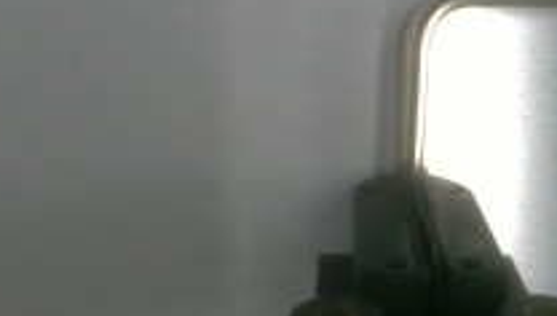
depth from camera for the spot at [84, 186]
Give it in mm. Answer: 107 millimeters
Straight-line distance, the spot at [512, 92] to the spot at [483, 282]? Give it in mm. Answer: 49 millimeters
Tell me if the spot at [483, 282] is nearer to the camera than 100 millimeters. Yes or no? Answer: Yes
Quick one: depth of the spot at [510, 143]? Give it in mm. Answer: 108 millimeters
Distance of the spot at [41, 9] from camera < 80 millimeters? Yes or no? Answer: No
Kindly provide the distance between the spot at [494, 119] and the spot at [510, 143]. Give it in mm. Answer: 6 millimeters
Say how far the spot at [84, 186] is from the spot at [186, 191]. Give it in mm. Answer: 17 millimeters
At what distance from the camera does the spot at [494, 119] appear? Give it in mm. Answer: 107 millimeters
